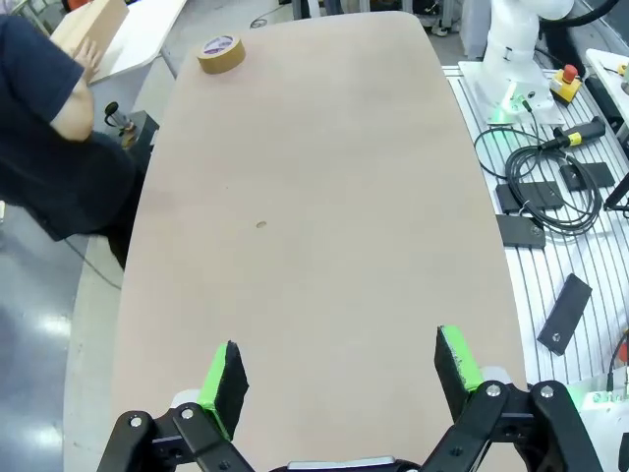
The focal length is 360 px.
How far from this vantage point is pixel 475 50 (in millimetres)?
1839

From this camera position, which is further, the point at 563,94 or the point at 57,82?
the point at 563,94

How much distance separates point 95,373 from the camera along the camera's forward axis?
4.492 ft

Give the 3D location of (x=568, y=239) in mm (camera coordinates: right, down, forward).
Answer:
(515, -2, 587)

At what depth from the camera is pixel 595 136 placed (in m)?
0.640

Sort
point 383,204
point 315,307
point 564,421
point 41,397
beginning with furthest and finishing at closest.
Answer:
point 41,397 → point 383,204 → point 315,307 → point 564,421

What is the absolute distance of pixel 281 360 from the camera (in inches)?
17.49

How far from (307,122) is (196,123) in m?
0.232

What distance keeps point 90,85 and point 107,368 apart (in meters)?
1.201

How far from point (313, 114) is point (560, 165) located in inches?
22.13

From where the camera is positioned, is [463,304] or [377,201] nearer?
[463,304]

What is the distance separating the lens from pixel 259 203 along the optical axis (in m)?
0.554

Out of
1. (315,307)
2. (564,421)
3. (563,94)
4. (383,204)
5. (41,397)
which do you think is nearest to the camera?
(564,421)

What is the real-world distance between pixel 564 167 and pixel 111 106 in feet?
5.480

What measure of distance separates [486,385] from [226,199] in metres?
0.523

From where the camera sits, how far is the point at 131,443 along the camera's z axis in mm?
82

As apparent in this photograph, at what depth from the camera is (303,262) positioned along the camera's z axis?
49.9cm

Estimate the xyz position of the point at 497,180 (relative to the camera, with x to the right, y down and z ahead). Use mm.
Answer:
(387, -125, 669)

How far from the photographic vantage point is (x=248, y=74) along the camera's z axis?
710mm

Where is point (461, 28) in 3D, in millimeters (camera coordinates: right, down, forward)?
(958, -1366, 1865)

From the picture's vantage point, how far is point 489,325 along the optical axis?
1.373 feet

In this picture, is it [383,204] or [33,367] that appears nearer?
[383,204]

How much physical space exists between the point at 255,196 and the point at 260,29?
523 mm
